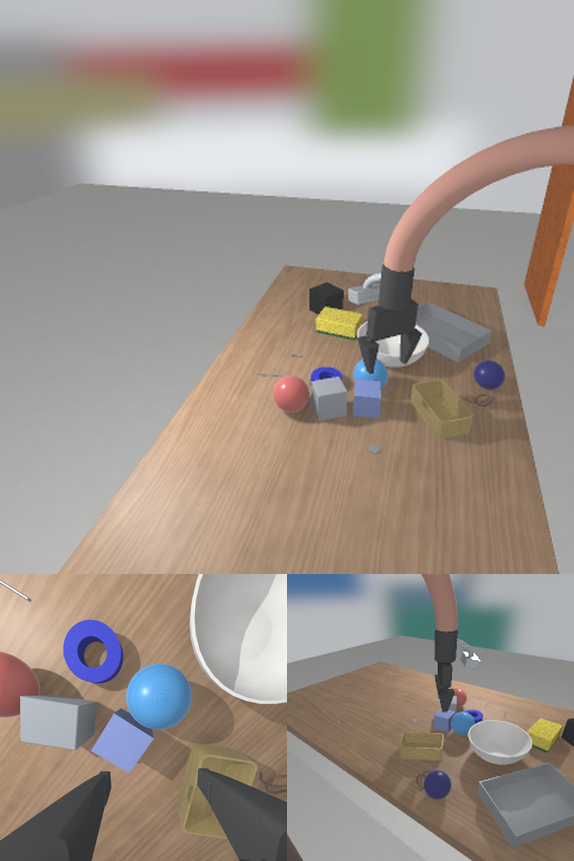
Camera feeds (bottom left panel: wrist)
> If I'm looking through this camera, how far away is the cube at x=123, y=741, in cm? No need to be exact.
16 cm or so.
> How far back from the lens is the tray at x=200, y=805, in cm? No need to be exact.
Approximately 22 cm.
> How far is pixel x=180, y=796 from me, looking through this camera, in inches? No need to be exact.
It's about 8 in away.
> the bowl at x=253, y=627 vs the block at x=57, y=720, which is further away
The bowl.
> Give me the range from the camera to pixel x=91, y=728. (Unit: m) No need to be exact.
About 0.19 m from the camera.
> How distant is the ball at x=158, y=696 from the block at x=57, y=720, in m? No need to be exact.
Around 0.10 m.
